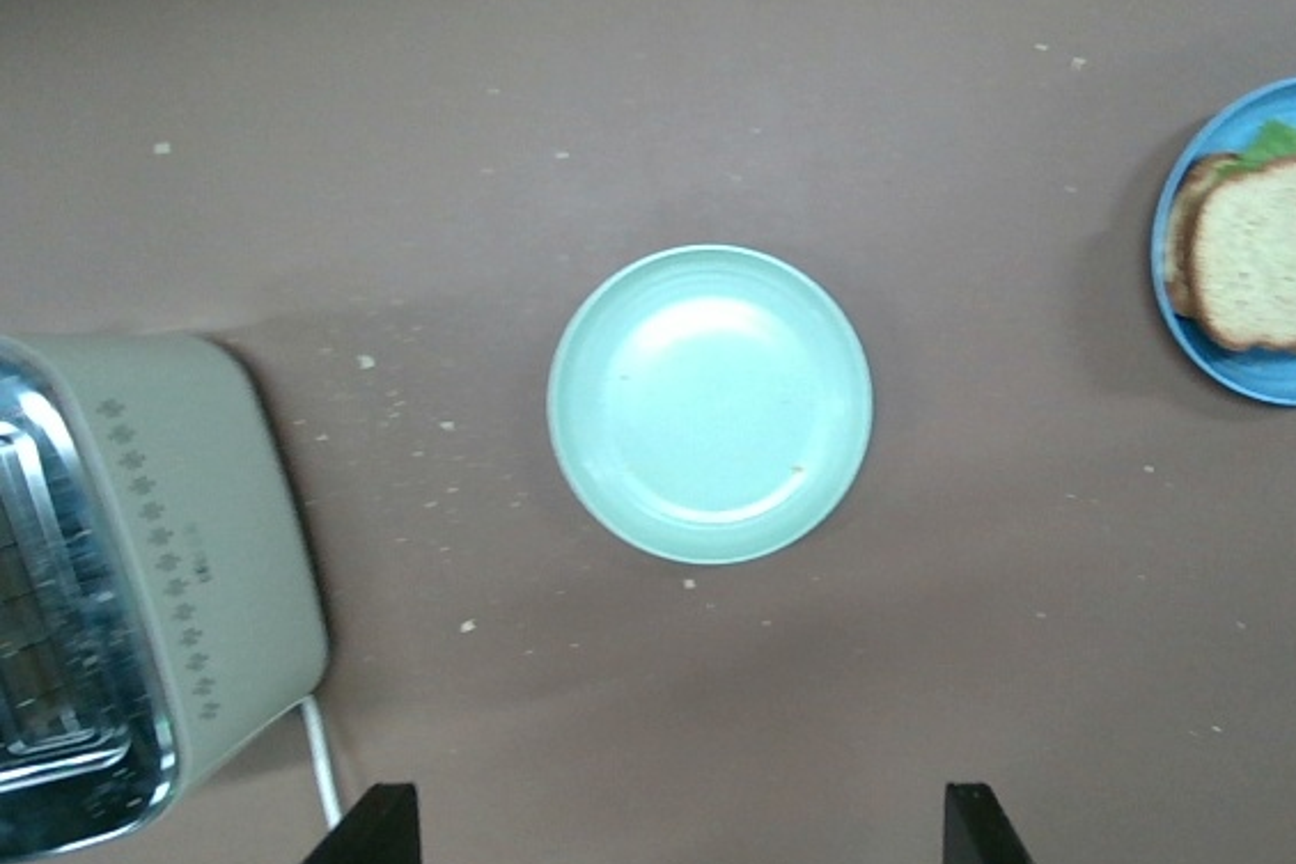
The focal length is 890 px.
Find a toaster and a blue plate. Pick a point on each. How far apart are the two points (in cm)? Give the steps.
Toaster: pixel (161, 606), depth ≈ 42.3 cm
Blue plate: pixel (712, 381), depth ≈ 56.6 cm
Offset in the image plane ≈ 28.6 cm
Depth offset = 56.6 - 42.3 = 14.3 cm
Straight-line distance = √(offset in the image plane² + depth offset²) = √(28.6² + 14.3²) = 32.0 cm
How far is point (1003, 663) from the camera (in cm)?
59.9
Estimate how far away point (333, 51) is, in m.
0.539
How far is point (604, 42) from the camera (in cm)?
54.1
